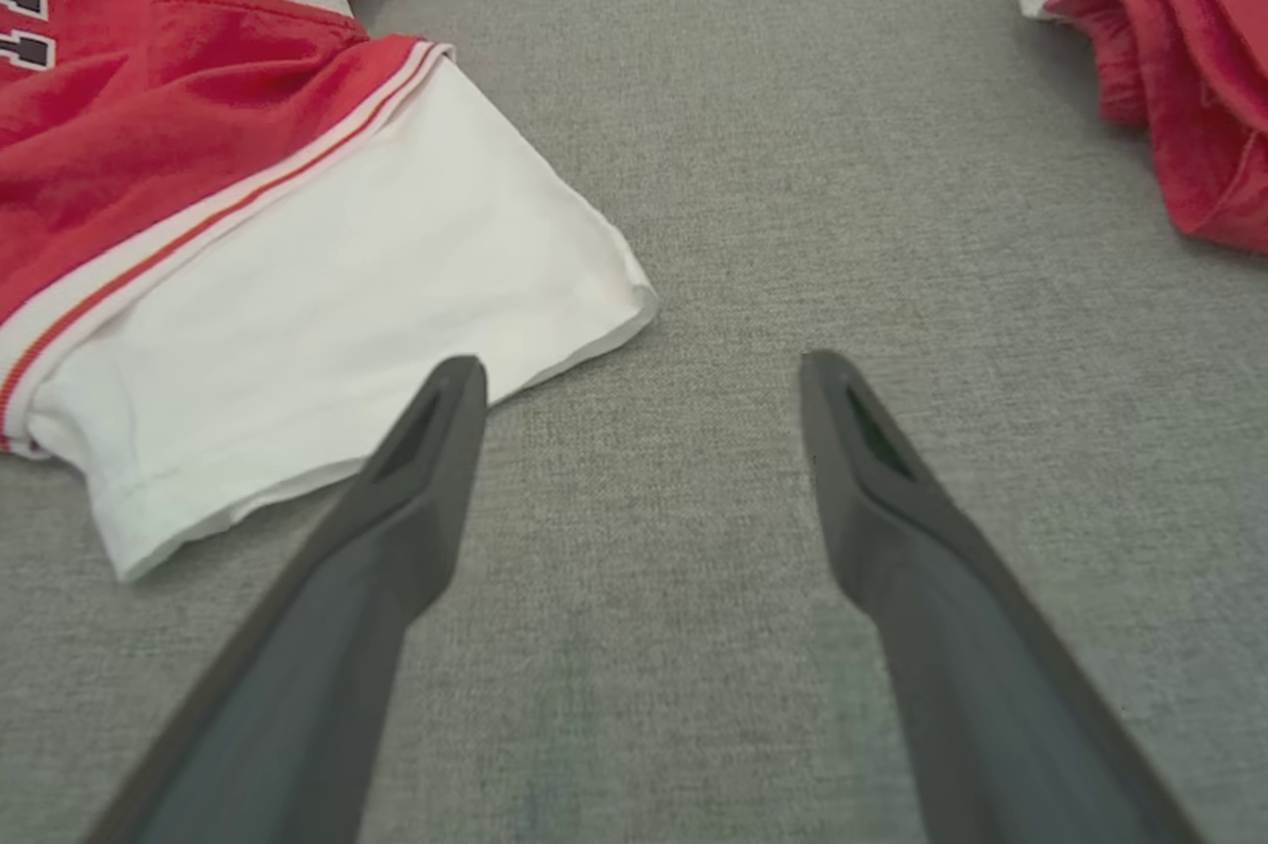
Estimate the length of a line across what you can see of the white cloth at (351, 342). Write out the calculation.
Real size ≈ 12.7 cm
Edge pixels: (102, 537), (561, 180)
Apparent size = √((561 − 102)² + (537 − 180)²) = 581 px
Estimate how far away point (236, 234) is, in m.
0.199
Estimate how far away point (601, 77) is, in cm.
26.1
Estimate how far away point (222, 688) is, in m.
0.061
